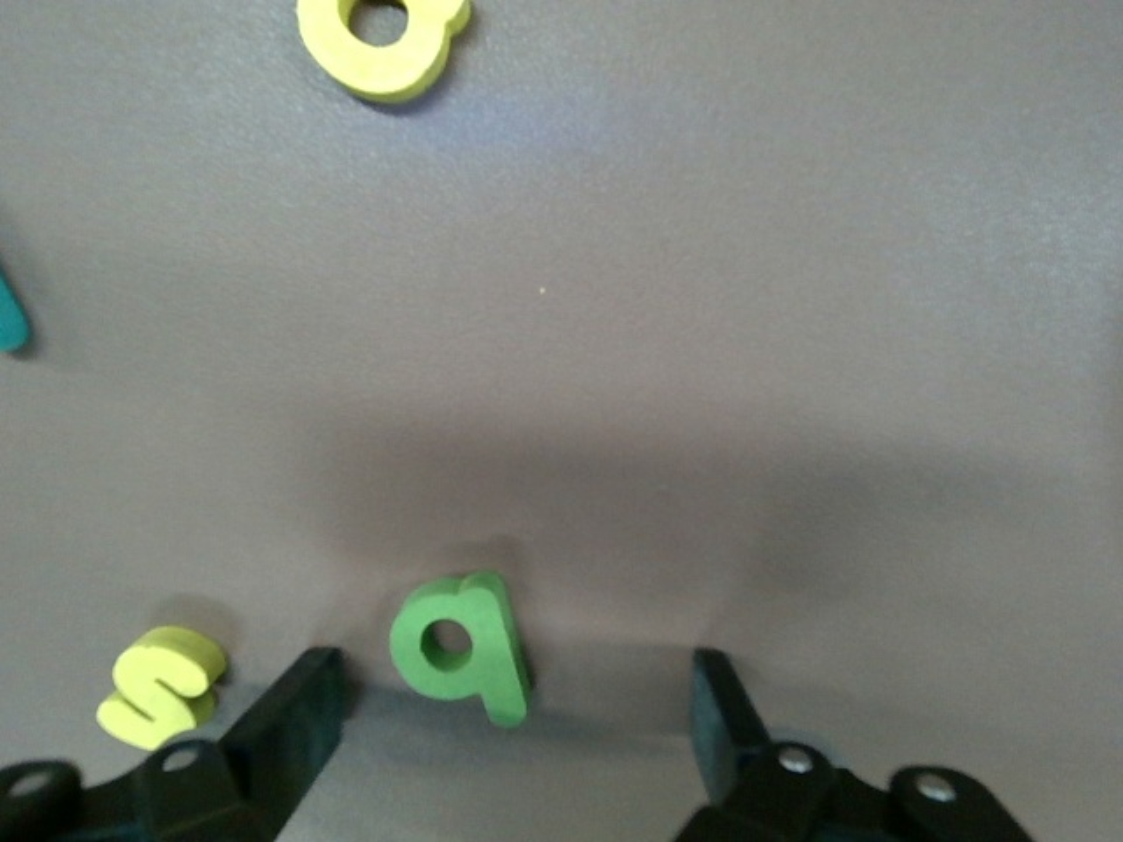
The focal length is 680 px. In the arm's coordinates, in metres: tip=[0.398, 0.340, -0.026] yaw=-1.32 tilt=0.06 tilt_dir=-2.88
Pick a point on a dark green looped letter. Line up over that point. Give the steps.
Dark green looped letter: at (462, 648)
Where the gripper would land: (521, 670)
Offset right in the picture ≈ -0.011 m
Offset up in the picture ≈ 0.016 m
Picture right, in the arm's axes = (cos(yaw), sin(yaw)) = (cos(-1.32), sin(-1.32)) = (0.248, -0.969)
Picture up, in the arm's axes = (-sin(yaw), cos(yaw)) = (0.969, 0.248)
Move = offset right × picture right + offset up × picture up = -0.011 × (0.248, -0.969) + 0.016 × (0.969, 0.248) = (0.013, 0.015) m
Goal = tip + move = (0.398, 0.340) + (0.013, 0.015) = (0.411, 0.355) m
Distance to move = √(0.013² + 0.015²) = 0.01985 m
Lined up before moving (within 0.02 m)? 0.01985 < 0.02, so yes
